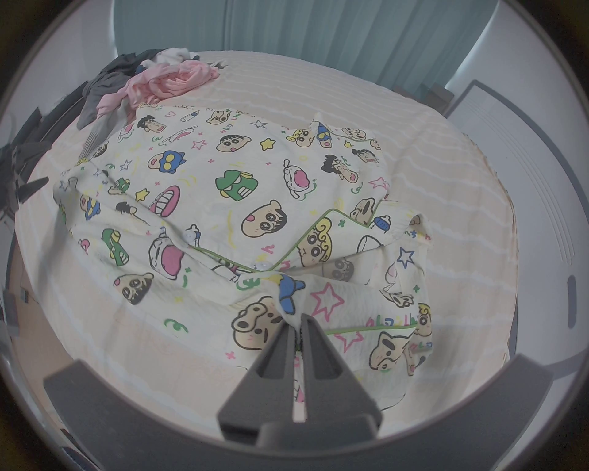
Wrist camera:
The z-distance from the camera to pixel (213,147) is 197 mm.
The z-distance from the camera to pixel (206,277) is 119 mm.
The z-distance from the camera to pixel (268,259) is 148 mm.
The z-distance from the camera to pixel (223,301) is 110 mm.
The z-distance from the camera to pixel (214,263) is 130 mm.
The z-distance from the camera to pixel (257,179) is 189 mm.
